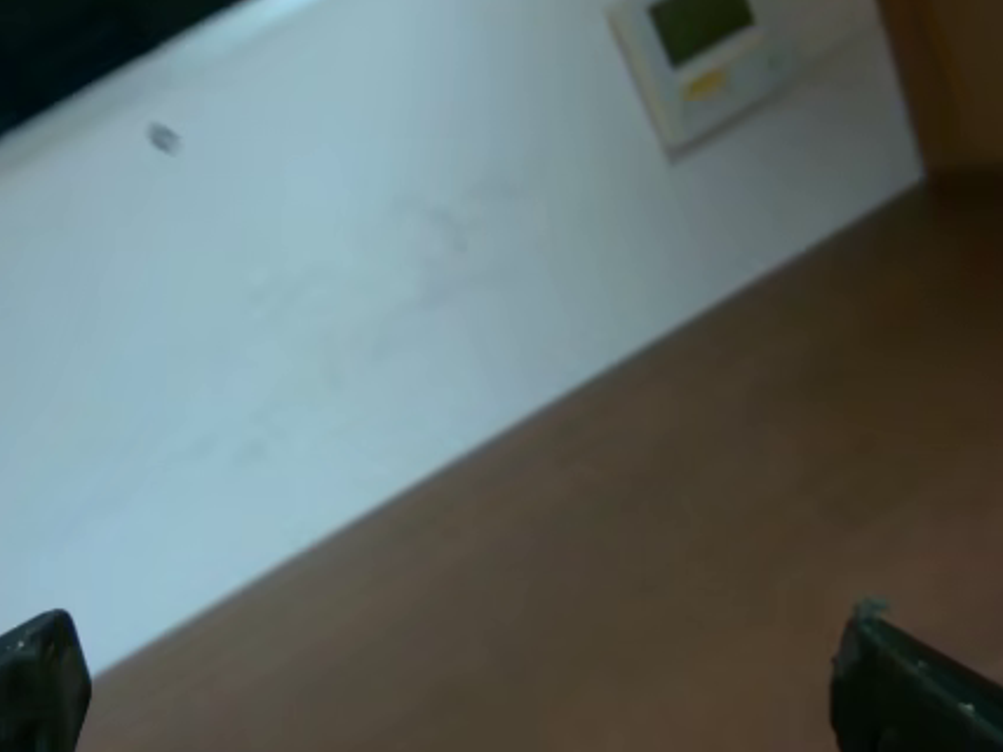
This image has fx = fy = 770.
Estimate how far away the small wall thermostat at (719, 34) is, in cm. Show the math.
Actual size: about 13.1 cm
Edge pixels: (636, 76), (774, 7)
Apparent size = sqrt((774 - 636)^2 + (76 - 7)^2) = 154 px
Distance from the camera = focal length * actual size / apparent size = 770 * 13.1 / 154 = 65.5 cm
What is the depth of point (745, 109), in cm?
63.5
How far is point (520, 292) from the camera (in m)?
0.64
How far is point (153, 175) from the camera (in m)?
0.56
